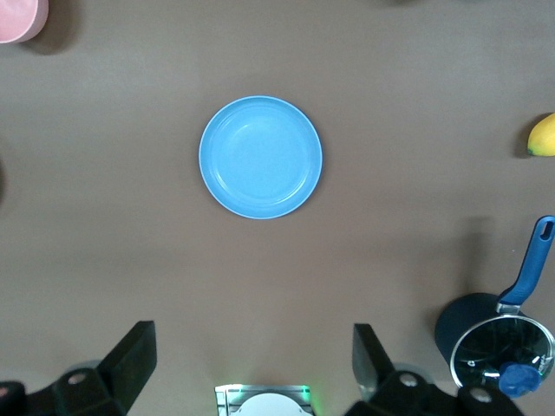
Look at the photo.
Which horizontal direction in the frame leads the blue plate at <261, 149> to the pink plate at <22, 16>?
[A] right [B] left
B
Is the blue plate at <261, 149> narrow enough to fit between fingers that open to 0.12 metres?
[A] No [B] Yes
A
